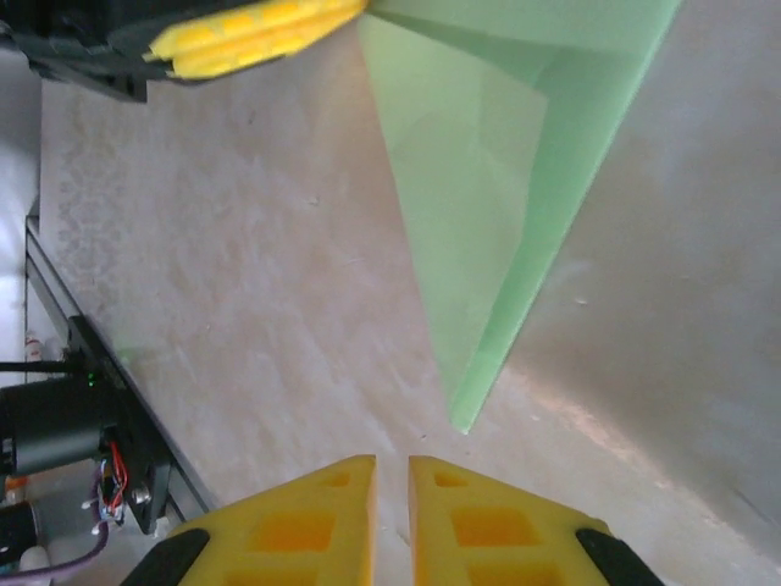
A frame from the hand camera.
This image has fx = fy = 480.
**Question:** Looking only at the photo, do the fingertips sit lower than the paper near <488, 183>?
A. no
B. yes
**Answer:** B

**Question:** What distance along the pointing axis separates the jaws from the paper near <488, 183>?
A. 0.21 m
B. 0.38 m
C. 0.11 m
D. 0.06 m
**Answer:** D

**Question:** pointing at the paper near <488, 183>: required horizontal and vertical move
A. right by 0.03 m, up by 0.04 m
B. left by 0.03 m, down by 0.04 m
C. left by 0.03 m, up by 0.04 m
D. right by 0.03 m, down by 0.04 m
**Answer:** A

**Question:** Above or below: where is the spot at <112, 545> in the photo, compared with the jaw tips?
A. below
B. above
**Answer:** A

